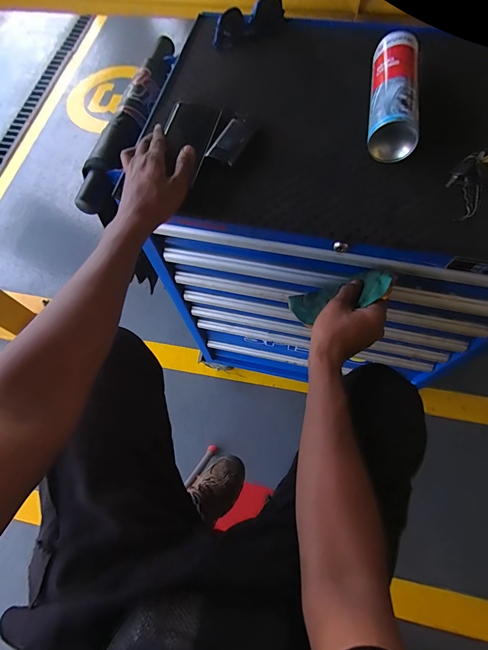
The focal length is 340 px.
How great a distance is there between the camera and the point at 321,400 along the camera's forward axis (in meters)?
0.43

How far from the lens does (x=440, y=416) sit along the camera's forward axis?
1.31 metres

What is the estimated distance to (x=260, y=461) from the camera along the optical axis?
126.6 cm

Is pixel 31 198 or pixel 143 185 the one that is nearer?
pixel 143 185

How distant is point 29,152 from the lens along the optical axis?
7.147 feet

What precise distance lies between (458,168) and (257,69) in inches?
14.57

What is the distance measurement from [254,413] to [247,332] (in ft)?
1.75

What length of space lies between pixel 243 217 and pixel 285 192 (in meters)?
0.07

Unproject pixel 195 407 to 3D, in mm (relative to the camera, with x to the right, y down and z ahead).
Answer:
(-193, 331, 1357)

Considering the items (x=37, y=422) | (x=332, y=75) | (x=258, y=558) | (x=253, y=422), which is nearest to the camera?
(x=37, y=422)

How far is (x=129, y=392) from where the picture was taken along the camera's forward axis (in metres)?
0.52

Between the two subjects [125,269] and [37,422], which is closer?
[37,422]

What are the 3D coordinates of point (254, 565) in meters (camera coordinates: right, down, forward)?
(0.012, 0.278, 0.384)

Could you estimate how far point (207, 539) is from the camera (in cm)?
40.8

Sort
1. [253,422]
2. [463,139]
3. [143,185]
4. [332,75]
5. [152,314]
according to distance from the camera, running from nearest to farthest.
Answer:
[143,185], [463,139], [332,75], [253,422], [152,314]

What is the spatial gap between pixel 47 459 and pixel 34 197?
2.14 metres

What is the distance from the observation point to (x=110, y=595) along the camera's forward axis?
1.194 feet

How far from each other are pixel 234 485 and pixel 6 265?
5.515 feet

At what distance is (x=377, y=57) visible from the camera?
537 mm

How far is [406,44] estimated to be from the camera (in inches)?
20.99

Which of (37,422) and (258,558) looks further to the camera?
(258,558)

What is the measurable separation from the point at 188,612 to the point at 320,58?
32.38 inches

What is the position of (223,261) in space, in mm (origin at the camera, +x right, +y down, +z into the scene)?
(-37, -115, 633)
